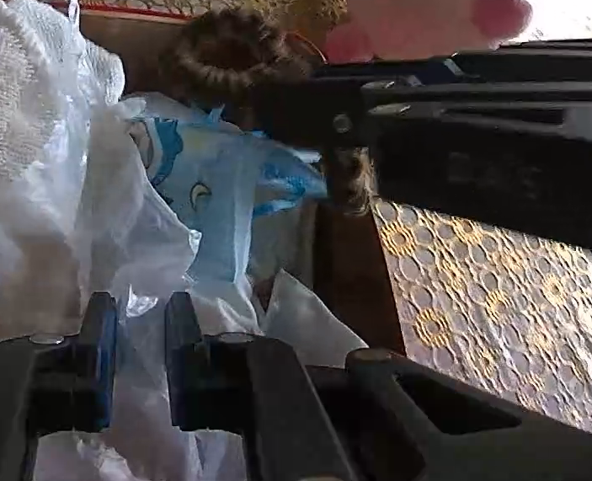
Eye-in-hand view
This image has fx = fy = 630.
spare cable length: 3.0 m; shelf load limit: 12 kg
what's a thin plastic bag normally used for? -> holding or carrying things
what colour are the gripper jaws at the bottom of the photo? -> black
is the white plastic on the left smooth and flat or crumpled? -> it's crumpled and bunched up.
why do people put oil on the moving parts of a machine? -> oil cuts down friction so the parts move smoothly and wear out more slowly.
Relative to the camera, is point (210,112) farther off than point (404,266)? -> No.
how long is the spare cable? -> 3.0 m
